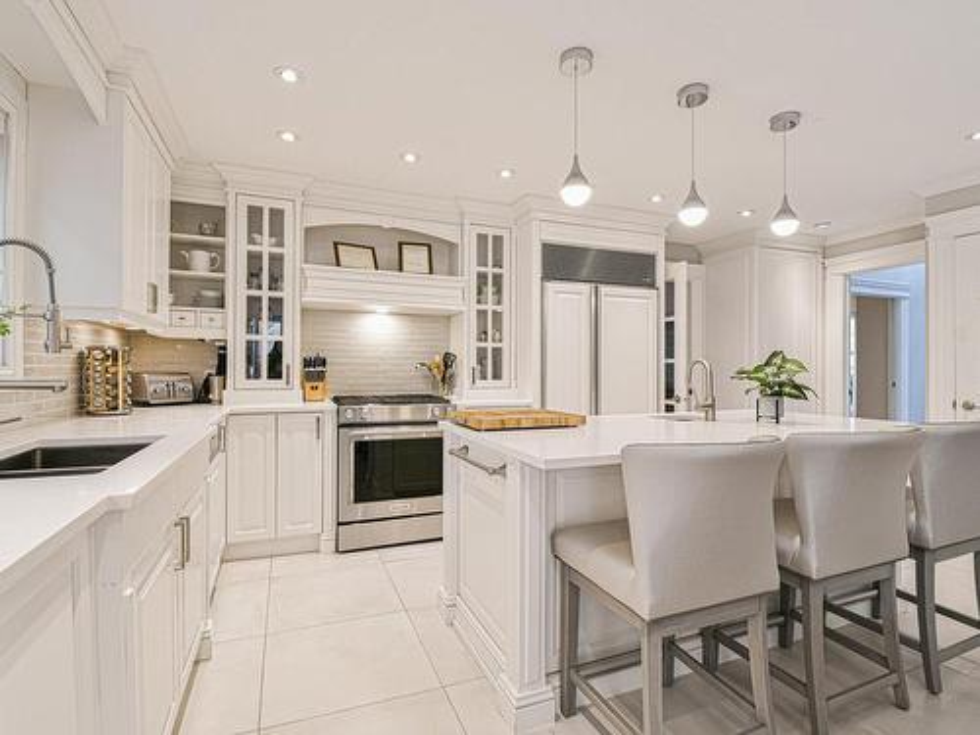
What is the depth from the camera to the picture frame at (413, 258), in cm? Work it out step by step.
Edges: (398, 257), (432, 257)
True size across the view ≈ 27.1 cm
Apparent size = 432 − 398 = 34 px
Focal length ≈ 520 px
Distance = focal length × true size ÷ apparent size = 520 × 27.1 ÷ 34 = 414.5 cm
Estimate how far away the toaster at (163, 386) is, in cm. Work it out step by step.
Edges: (131, 388), (195, 388)
True size across the view ≈ 40.7 cm
Apparent size = 195 − 131 = 64 px
Distance = focal length × true size ÷ apparent size = 520 × 40.7 ÷ 64 = 330.7 cm
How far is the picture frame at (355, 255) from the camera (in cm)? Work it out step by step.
Edges: (333, 254), (377, 257)
True size across the view ≈ 33.6 cm
Apparent size = √((377 − 333)² + (257 − 254)²) = 44 px
Distance = focal length × true size ÷ apparent size = 520 × 33.6 ÷ 44 = 397.1 cm
